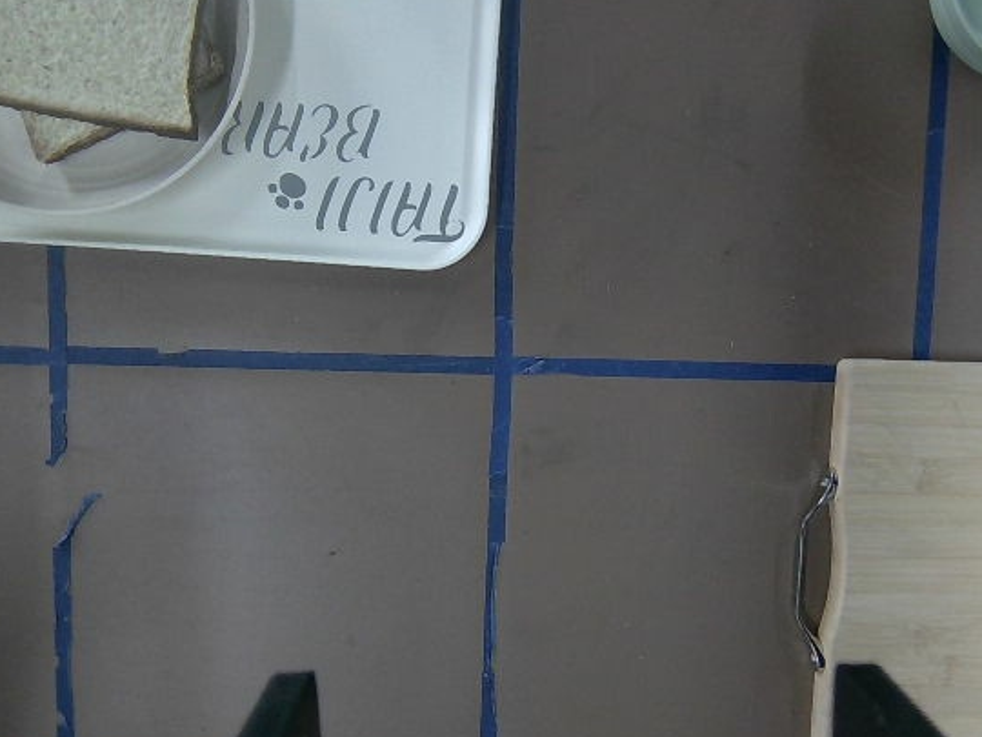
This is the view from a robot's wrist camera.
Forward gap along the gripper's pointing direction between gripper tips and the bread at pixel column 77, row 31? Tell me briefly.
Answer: Roughly 25.9 cm.
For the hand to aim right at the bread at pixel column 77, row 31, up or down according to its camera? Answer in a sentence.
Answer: Camera frame says up.
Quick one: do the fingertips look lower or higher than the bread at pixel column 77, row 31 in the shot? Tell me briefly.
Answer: The fingertips are lower in the shot.
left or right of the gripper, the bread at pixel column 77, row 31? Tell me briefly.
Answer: Left, as far as I can tell.
